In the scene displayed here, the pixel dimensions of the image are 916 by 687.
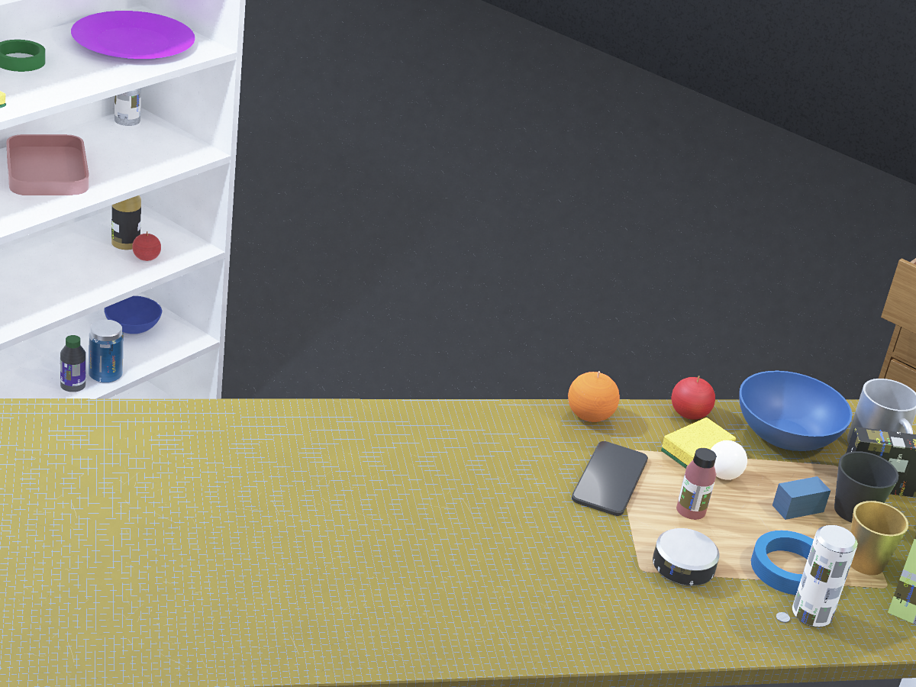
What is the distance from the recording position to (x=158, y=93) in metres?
3.42

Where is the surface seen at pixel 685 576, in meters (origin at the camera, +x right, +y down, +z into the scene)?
(0.299, 0.306, 2.116)

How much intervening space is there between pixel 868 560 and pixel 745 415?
321 millimetres

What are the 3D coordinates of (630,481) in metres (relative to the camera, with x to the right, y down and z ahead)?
(0.246, 0.196, 2.294)

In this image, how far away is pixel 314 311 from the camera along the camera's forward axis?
420.2cm

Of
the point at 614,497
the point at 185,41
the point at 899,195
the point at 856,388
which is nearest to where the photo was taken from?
the point at 614,497

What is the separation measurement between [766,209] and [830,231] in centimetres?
21.3

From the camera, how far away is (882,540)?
7.063 feet

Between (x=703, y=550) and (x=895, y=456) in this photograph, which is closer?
(x=703, y=550)

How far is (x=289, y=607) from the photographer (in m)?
2.00

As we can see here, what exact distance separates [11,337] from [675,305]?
2.02m

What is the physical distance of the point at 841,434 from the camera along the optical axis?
240.1 cm

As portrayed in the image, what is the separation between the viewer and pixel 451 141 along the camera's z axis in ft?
16.95

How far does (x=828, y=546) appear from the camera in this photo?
202.4cm

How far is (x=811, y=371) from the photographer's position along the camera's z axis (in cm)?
426.9

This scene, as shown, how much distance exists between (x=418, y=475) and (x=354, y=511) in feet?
0.42

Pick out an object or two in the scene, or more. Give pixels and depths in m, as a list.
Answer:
- sponge (692, 440): 2.366 m
- cup (875, 535): 2.150 m

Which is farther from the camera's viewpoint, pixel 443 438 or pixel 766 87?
pixel 766 87
